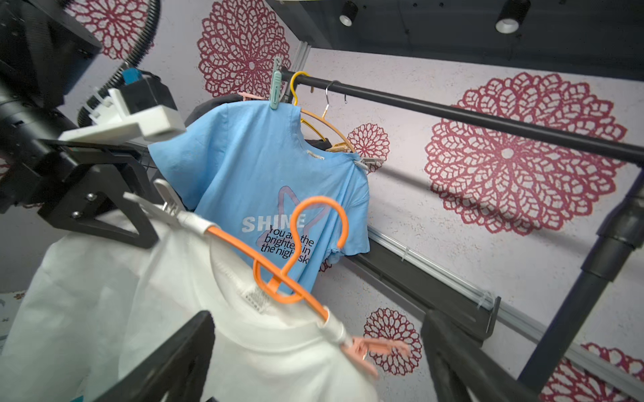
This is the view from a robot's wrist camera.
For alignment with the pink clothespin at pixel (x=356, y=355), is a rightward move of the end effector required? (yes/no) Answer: Yes.
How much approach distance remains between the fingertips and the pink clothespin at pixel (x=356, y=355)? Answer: 80 mm.
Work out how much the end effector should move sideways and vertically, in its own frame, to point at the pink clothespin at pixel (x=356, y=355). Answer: 38 mm right; 157 mm down.
